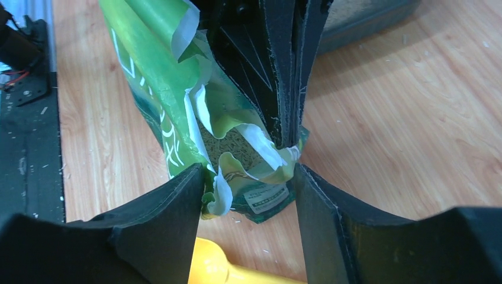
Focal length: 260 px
the yellow scoop at column 211, row 269 L/R:
Left
the bag at column 201, row 116 lateral offset from jaws:
0.8 inches left
axial distance tip to the bag at column 201, row 116:
0.9 inches
